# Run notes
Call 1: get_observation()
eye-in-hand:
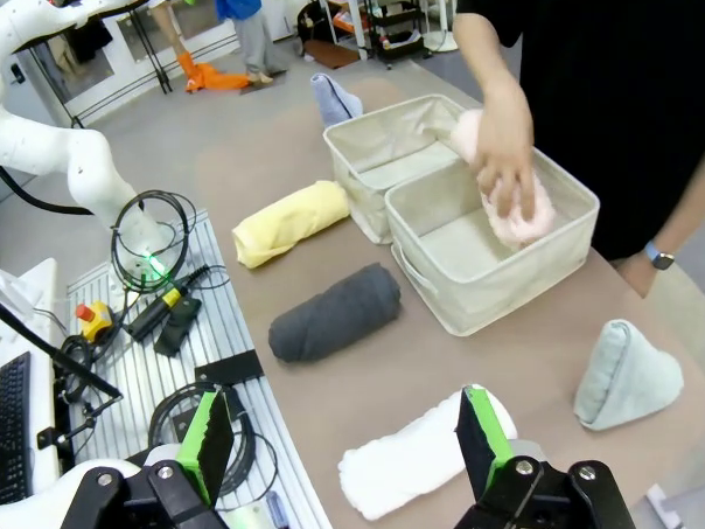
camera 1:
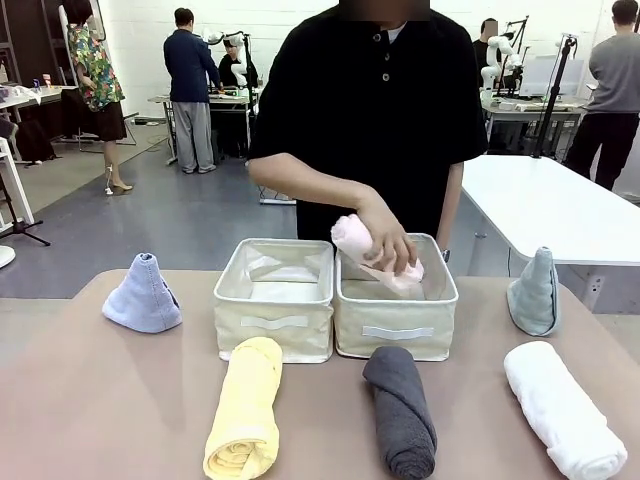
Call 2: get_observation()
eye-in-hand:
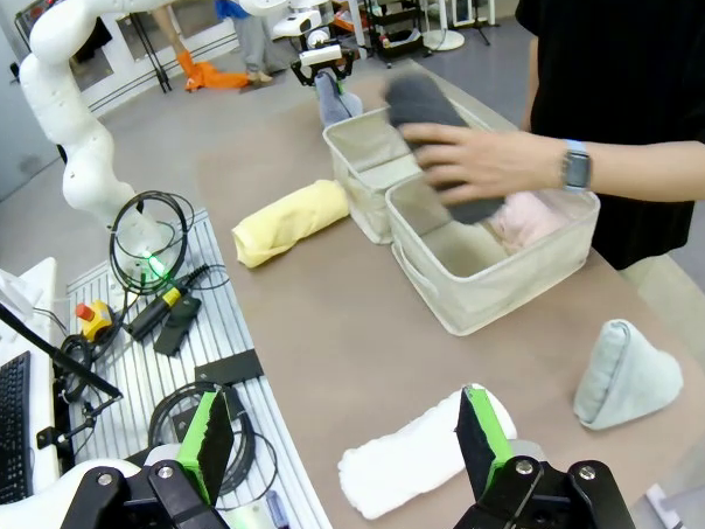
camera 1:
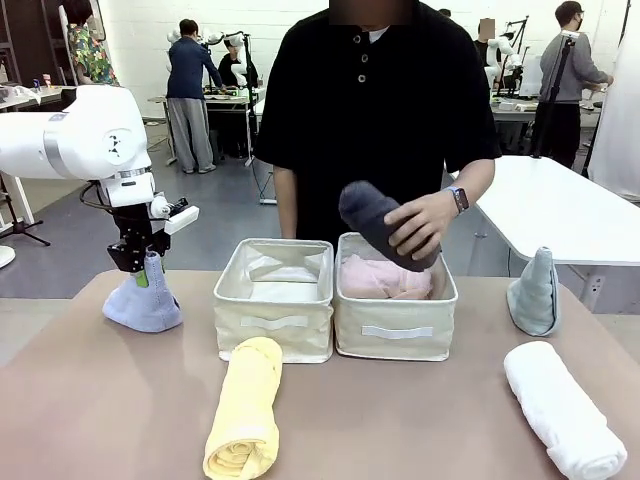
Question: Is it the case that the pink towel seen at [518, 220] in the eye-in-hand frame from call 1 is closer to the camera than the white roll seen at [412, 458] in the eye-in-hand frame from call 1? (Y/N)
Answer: N.

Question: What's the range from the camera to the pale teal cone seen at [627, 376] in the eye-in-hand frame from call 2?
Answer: 40.3 centimetres.

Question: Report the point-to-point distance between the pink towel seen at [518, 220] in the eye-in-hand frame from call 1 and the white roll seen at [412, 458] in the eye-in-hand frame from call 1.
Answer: 36.9 centimetres.

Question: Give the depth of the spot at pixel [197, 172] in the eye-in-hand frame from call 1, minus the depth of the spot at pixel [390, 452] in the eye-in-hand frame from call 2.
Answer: 55.8 centimetres.

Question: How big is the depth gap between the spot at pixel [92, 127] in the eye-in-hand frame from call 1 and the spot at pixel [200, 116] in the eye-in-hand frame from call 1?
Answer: 46.7 centimetres.

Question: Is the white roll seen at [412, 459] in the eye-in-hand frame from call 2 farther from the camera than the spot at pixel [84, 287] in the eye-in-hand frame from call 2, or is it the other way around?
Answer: The spot at pixel [84, 287] in the eye-in-hand frame from call 2.

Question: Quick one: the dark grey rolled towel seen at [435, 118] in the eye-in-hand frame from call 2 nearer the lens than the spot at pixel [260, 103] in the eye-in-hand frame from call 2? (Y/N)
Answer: Y.

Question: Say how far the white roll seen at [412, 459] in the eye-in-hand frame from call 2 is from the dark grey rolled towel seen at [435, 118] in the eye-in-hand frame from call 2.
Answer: 40.1 centimetres.

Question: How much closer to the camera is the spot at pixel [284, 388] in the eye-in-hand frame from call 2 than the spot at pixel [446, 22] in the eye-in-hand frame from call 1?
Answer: 230.6 centimetres.

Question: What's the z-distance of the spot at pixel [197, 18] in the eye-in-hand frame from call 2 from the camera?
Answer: 329.7 centimetres.

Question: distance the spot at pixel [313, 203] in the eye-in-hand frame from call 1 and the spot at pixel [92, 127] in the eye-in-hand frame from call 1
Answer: 390.6 centimetres.

